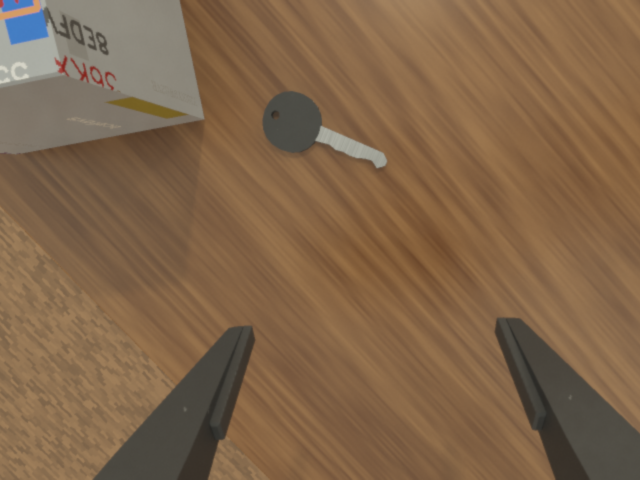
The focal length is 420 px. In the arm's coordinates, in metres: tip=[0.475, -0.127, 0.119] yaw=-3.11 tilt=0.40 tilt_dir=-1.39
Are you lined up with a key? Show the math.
Key: pixel (308, 128)
Going straight down, the gripper lands at: (384, 258)
Offset right in the image ≈ -0.033 m
Offset up in the image ≈ 0.061 m
Image right, in the arm's axes = (cos(yaw), sin(yaw)) = (cos(-3.11), sin(-3.11)) = (-1.000, -0.032)
Image up, in the arm's axes = (-sin(yaw), cos(yaw)) = (0.032, -1.000)
Move = offset right * image right + offset up * image up = -0.033 * (-1.000, -0.032) + 0.061 * (0.032, -1.000) = (0.035, -0.060) m
New position = tip + move = (0.475, -0.127) + (0.035, -0.060) = (0.510, -0.187) m
Length of the move = sqrt(0.035^2 + (-0.060)^2) = 0.069 m
Lined up (within 0.02 m)? 0.069 >= 0.02, so no
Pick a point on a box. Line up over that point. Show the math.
Box: pixel (63, 72)
Going straight down, the gripper lands at: (384, 258)
Offset right in the image ≈ -0.082 m
Offset up in the image ≈ 0.069 m
Image right, in the arm's axes = (cos(yaw), sin(yaw)) = (cos(-3.11), sin(-3.11)) = (-1.000, -0.032)
Image up, in the arm's axes = (-sin(yaw), cos(yaw)) = (0.032, -1.000)
Move = offset right * image right + offset up * image up = -0.082 * (-1.000, -0.032) + 0.069 * (0.032, -1.000) = (0.084, -0.066) m
New position = tip + move = (0.475, -0.127) + (0.084, -0.066) = (0.559, -0.193) m
Length of the move = sqrt(0.084^2 + (-0.066)^2) = 0.107 m
Lined up to begin with (within 0.02 m)? 0.107 >= 0.02, so no
